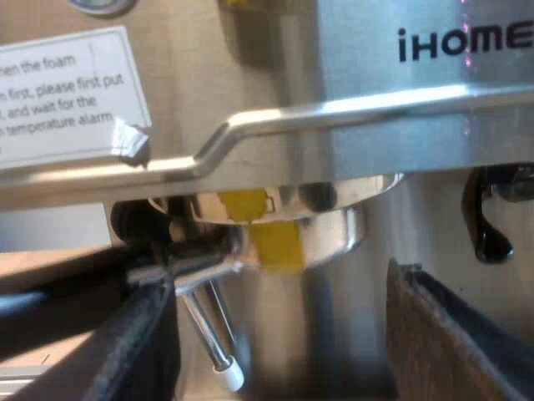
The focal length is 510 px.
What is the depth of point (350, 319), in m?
0.25
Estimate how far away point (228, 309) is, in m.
0.25
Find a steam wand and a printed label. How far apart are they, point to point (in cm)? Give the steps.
Steam wand: pixel (205, 330), depth ≈ 25.2 cm
Printed label: pixel (66, 92), depth ≈ 11.3 cm
Difference in the image plane ≈ 8.6 cm
Depth difference = 25.2 − 11.3 = 13.9 cm
Distance = √(difference in the image plane² + depth difference²) = √(8.6² + 13.9²) = 16.3 cm
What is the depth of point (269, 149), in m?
0.12
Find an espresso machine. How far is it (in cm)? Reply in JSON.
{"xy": [417, 100], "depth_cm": 10.7}
